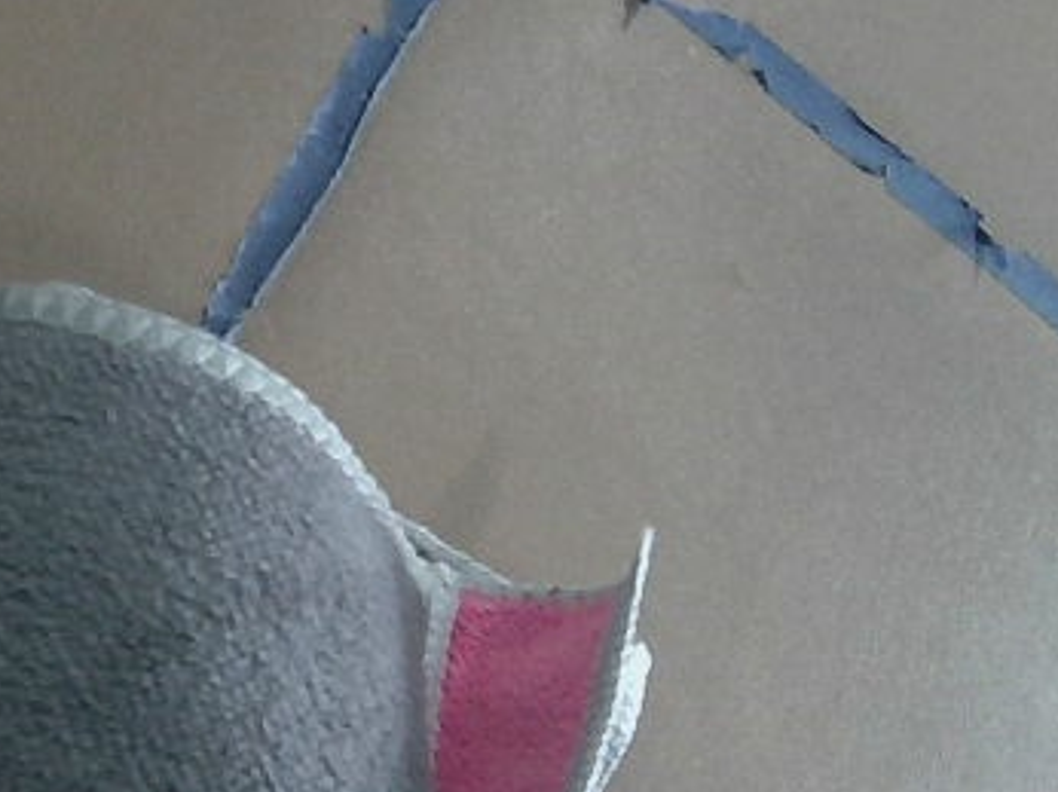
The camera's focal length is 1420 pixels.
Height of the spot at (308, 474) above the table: 1.7 inches
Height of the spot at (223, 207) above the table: 0.0 inches
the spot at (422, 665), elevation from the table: 1.5 inches
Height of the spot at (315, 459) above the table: 1.7 inches
